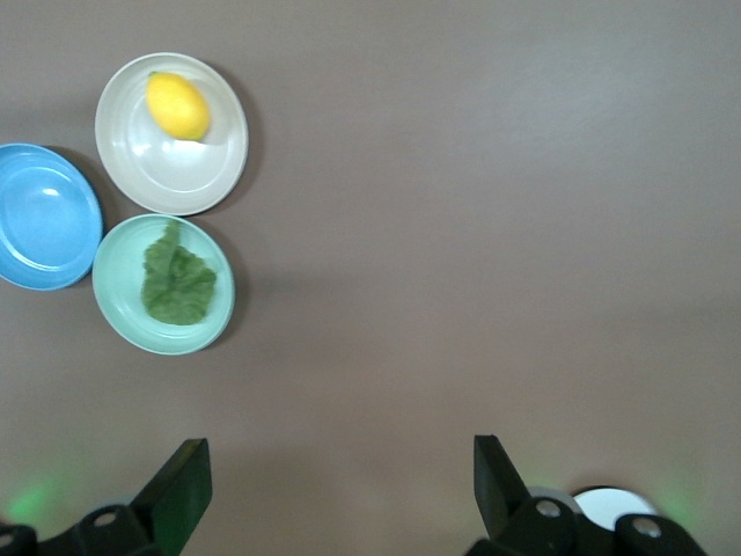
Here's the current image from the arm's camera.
Prompt: Would a ruler show the lemon as wider than 10 centimetres?
Response: No.

Prompt: What depth would a depth sensor at the camera report for the lettuce? I need it in centimeters. Leave out the unit.
Response: 60.7

Prompt: Distance between the lemon at [177, 107] and the lettuce at [177, 284] please
I need it in centimeters. Leave out the unit.
Response: 22.9

